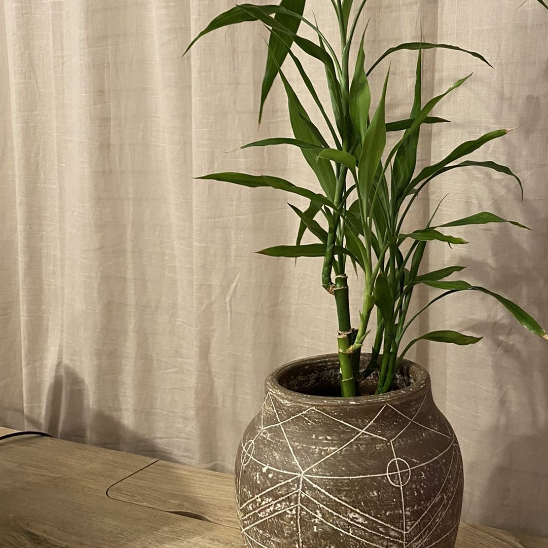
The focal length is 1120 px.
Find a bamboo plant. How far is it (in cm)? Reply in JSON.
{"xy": [361, 147], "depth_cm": 84.1}
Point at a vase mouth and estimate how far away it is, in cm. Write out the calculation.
Location: (326, 378)
Edges: (266, 382), (429, 386)
Size in the image = sqrt((429 - 266)^2 + (386 - 382)^2) = 163 px
Physical size: about 13.9 cm
Depth = focal length * physical size / size in the image = 1120 * 13.9 / 163 = 95.5 cm
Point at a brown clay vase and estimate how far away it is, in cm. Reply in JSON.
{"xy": [350, 521], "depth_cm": 83.9}
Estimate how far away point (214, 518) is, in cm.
117.1
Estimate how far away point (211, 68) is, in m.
1.22
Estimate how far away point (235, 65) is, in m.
1.21
